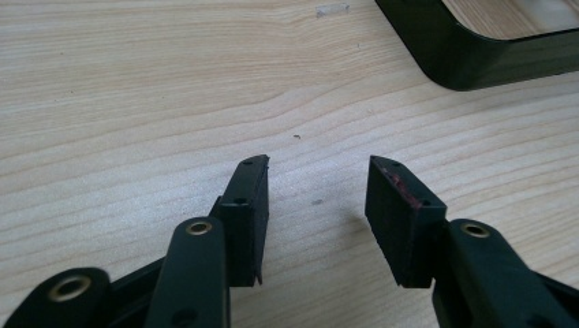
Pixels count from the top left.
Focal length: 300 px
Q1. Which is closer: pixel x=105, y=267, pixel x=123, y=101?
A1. pixel x=105, y=267

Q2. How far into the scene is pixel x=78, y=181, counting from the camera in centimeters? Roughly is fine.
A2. 11 centimeters

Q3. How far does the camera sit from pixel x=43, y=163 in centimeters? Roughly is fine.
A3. 11 centimeters

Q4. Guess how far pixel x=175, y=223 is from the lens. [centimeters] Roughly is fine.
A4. 11 centimeters

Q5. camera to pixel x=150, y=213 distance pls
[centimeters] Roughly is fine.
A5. 11 centimeters

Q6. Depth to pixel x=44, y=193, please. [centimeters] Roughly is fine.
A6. 11 centimeters

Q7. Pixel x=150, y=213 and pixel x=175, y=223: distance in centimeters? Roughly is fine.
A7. 1 centimeter

